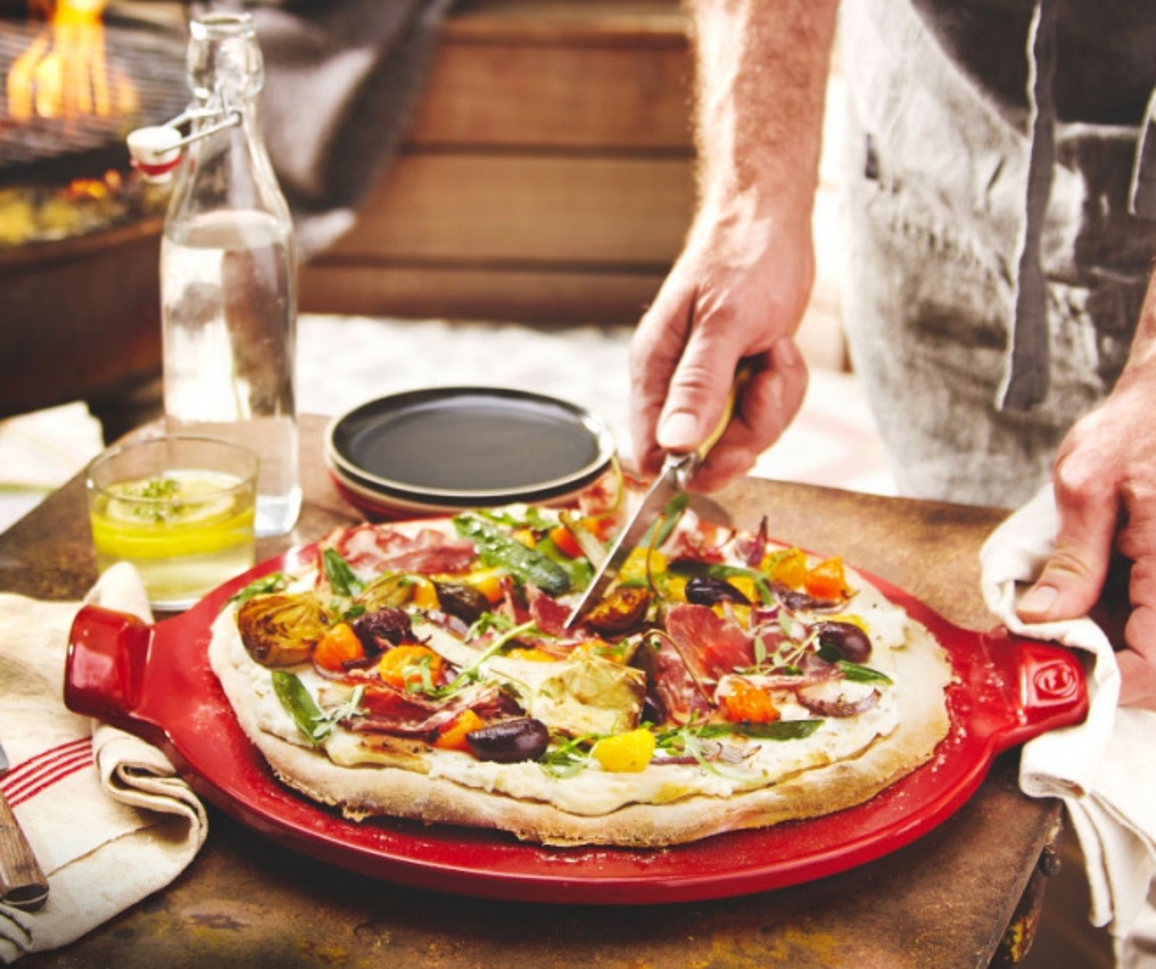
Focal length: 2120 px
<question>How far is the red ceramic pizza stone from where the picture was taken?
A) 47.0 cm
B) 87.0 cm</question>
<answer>B</answer>
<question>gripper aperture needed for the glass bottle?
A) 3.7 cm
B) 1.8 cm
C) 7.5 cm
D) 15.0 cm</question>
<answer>C</answer>
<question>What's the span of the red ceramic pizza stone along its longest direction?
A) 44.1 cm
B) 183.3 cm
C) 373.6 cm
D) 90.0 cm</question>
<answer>A</answer>
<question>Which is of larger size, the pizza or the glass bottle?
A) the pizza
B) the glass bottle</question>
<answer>A</answer>
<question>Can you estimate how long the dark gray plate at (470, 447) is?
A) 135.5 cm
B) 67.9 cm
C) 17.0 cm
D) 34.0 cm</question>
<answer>C</answer>
